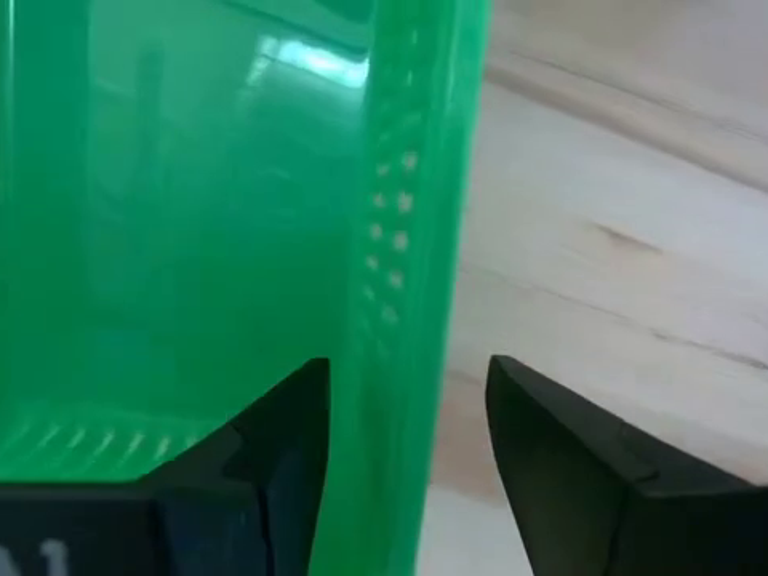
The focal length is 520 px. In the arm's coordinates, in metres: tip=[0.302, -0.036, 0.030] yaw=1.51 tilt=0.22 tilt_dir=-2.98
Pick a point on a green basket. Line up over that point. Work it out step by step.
Green basket: pixel (152, 175)
Spot straight below the gripper: (405, 337)
Error right in the image ≈ -0.067 m
Error up in the image ≈ 0.044 m
Image right, in the arm's axes = (cos(yaw), sin(yaw)) = (cos(1.51), sin(1.51)) = (0.061, 0.998)
Image up, in the arm's axes = (-sin(yaw), cos(yaw)) = (-0.998, 0.061)
Move = error right × image right + error up × image up = -0.067 × (0.061, 0.998) + 0.044 × (-0.998, 0.061) = (-0.048, -0.064) m
Goal = tip + move = (0.302, -0.036) + (-0.048, -0.064) = (0.254, -0.100) m
Length of the move = √((-0.048)² + (-0.064)²) = 0.080 m
Lined up before moving (within 0.02 m)? 0.080 ≥ 0.02, so no
